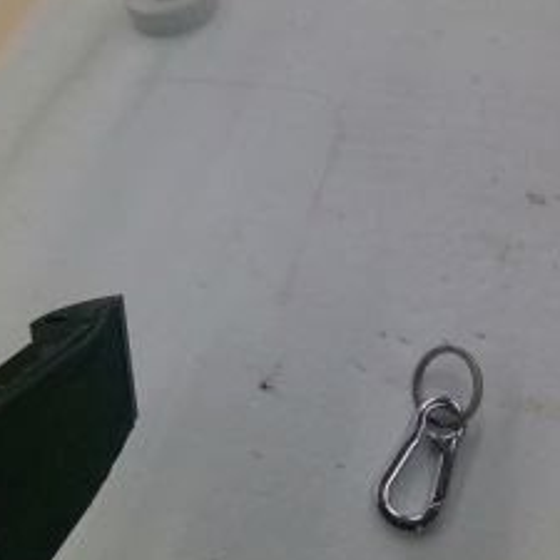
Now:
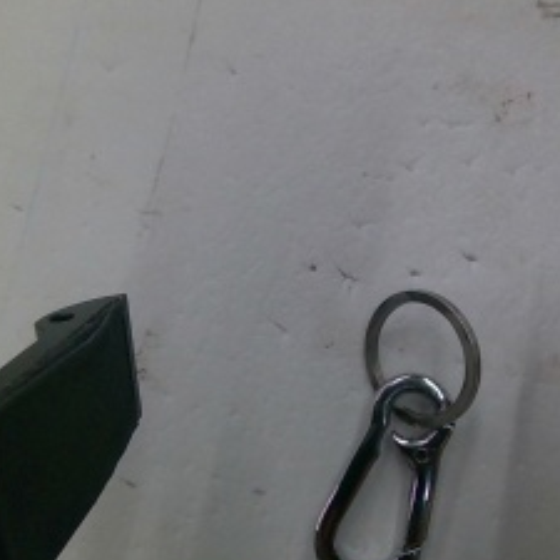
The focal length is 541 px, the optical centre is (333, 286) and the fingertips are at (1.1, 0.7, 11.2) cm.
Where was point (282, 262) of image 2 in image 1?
[364, 330]
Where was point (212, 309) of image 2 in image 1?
[319, 354]
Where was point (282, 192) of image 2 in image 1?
[367, 290]
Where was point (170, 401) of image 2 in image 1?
[287, 407]
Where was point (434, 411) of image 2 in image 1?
[454, 420]
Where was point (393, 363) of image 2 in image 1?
[430, 393]
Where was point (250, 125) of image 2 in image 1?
[349, 249]
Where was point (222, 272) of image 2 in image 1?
[326, 333]
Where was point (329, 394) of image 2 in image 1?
[389, 410]
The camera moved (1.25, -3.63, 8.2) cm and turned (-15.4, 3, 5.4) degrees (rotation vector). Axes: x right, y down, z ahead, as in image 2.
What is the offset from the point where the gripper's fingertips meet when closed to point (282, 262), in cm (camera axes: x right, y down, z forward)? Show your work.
Match in image 1: (364, 330)
Lens distortion: small
With the camera's turn undone = (364, 330) rotated by (15.4, -3, -5.4) degrees = (333, 182)
Disparity in y = 182 - 262 = -80 px
Pixels from centre = 182 - 286 = -104 px
Depth = (focal length * move down - pixels from centre * move ahead) / disparity = (541 * (-3.63) - (-104) * 8.2) / (-80) = (-1963.83 - (-852.8)) / (-80) = -1111.03 / (-80) = 13.9 cm
Right of the camera = (x - centre x) * depth / focal length = (282 - 333) * 13.9 / 541 = -1.3 cm
Down from the camera = (y - centre y) * depth / focal length = (262 - 286) * 13.9 / 541 = -0.6 cm
From the fingertips = (right, down, depth) - fingertips = (-1.3, -0.6, 13.9) - (1.1, 0.7, 11.2) = (-2.4, -1.3, 2.7) cm
Between the fingers? no
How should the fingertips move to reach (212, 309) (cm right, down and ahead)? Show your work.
Match in image 1: (319, 354)
Lens distortion: small
With the camera's turn undone = (319, 354) rotated by (15.4, -3, -5.4) degrees = (290, 210)
Disparity in y = 210 - 309 = -99 px
Pixels from centre = 210 - 286 = -76 px
Depth = (focal length * move down - pixels from centre * move ahead) / disparity = (541 * (-3.63) - (-76) * 8.2) / (-99) = (-1963.83 - (-623.2)) / (-99) = -1340.63 / (-99) = 13.5 cm
Right of the camera = (x - centre x) * depth / focal length = (212 - 333) * 13.5 / 541 = -3.0 cm
Down from the camera = (y - centre y) * depth / focal length = (309 - 286) * 13.5 / 541 = 0.6 cm
From the fingertips = (right, down, depth) - fingertips = (-3.0, 0.6, 13.5) - (1.1, 0.7, 11.2) = (-4.1, -0.1, 2.3) cm
Between the fingers? no
